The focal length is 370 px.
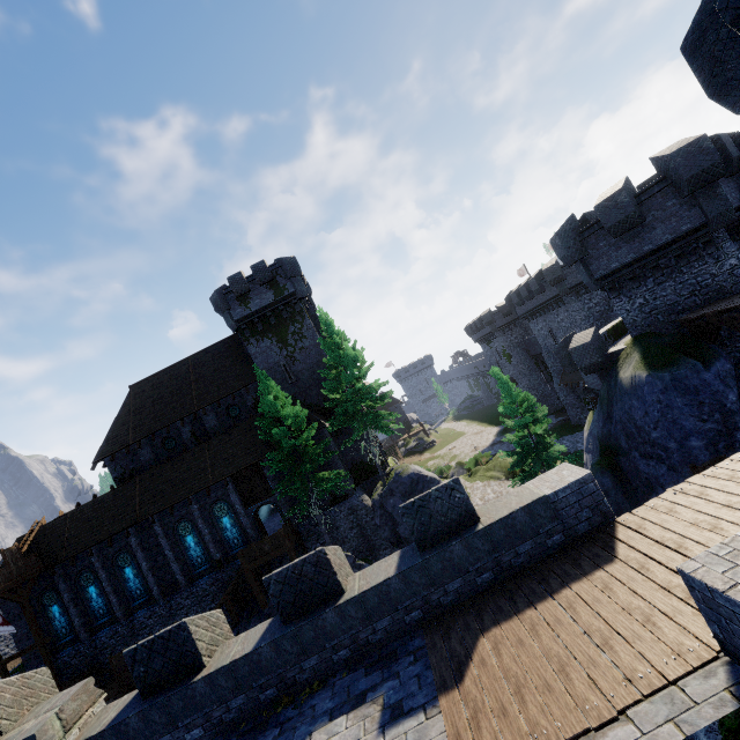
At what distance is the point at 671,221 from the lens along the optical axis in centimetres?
1591

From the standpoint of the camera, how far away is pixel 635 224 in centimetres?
1667

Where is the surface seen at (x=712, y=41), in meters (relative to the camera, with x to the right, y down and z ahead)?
(6.24, -5.98, 6.73)

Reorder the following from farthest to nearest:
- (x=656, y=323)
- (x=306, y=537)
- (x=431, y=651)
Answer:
1. (x=306, y=537)
2. (x=656, y=323)
3. (x=431, y=651)

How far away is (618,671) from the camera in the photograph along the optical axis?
4.37 m

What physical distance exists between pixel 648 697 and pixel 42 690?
11324 millimetres

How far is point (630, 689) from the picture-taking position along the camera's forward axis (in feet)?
13.4

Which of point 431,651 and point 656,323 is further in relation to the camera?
point 656,323

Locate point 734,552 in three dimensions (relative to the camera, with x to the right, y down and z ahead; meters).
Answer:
(3.83, 1.91, 3.89)

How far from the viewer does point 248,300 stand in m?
31.5

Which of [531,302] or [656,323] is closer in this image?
[656,323]

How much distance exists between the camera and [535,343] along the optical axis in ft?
170

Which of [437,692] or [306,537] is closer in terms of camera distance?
[437,692]

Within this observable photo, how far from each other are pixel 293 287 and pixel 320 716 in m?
29.1

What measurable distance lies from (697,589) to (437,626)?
4.21 meters

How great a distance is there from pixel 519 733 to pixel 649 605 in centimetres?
238

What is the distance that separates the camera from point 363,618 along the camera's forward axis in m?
6.89

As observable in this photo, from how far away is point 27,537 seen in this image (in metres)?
28.5

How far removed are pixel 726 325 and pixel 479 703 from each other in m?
17.0

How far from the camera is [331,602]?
711 centimetres

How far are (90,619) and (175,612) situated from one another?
6.58 metres

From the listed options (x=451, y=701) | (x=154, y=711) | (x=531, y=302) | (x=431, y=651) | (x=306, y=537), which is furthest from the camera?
(x=531, y=302)

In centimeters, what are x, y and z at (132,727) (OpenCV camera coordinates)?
(-434, 654, 676)
